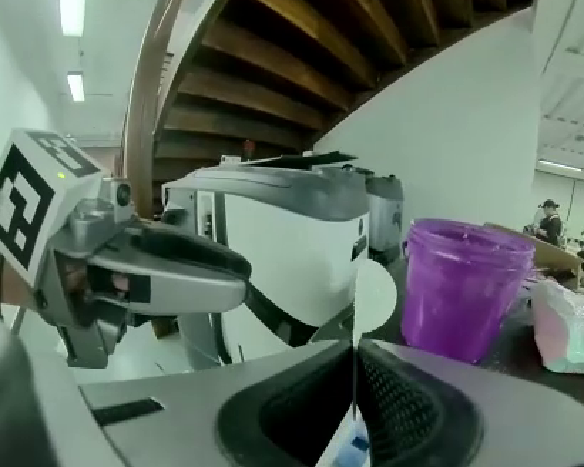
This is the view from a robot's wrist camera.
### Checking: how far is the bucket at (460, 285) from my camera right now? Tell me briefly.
Maybe 17.8 cm.

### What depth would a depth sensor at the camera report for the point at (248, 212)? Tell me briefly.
52.1 cm or so.

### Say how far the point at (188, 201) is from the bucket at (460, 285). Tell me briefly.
About 67.4 cm, straight-line.

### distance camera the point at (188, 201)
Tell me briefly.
It's roughly 63.2 cm from the lens.

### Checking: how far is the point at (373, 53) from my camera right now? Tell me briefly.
Its depth is about 112.7 cm.

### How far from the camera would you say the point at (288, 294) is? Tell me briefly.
Its depth is about 53.3 cm.

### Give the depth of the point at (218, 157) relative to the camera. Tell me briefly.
That's 169.3 cm.

